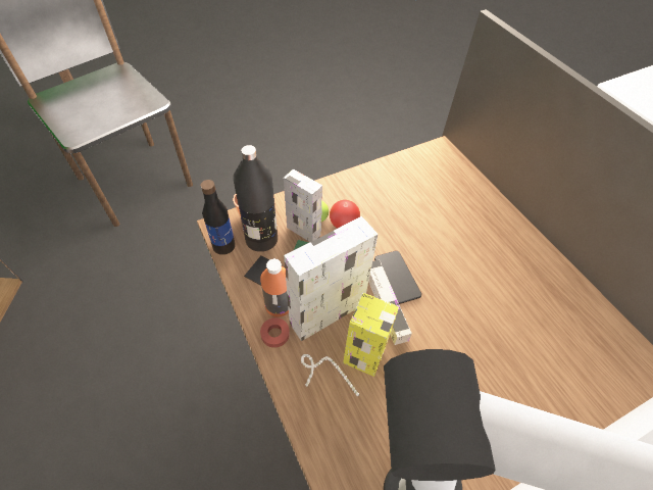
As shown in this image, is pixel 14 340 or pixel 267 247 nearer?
pixel 267 247

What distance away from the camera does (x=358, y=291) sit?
98.9cm

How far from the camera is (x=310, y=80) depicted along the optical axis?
2.660m

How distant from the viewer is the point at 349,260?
852 millimetres

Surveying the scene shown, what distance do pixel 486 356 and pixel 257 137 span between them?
5.694 ft

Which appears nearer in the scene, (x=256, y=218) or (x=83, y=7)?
(x=256, y=218)

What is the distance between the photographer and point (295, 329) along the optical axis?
1004 mm

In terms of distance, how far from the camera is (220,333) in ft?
5.464

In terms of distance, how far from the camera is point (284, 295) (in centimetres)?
97.1

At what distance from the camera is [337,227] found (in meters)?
1.171

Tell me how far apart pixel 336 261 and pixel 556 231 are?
68.6 cm

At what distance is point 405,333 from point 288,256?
351 mm

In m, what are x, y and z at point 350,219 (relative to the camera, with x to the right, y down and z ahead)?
(0.062, -0.066, 1.149)

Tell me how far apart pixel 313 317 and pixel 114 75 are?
1.538 m

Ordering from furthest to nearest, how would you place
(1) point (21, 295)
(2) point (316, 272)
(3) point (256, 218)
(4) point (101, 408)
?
1. (1) point (21, 295)
2. (4) point (101, 408)
3. (3) point (256, 218)
4. (2) point (316, 272)

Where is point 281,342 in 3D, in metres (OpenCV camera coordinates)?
(-0.102, 0.219, 0.983)

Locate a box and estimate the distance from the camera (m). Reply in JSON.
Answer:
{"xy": [388, 294], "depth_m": 1.039}

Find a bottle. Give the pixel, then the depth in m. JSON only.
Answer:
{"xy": [274, 289], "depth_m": 0.942}

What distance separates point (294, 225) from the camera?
3.826ft
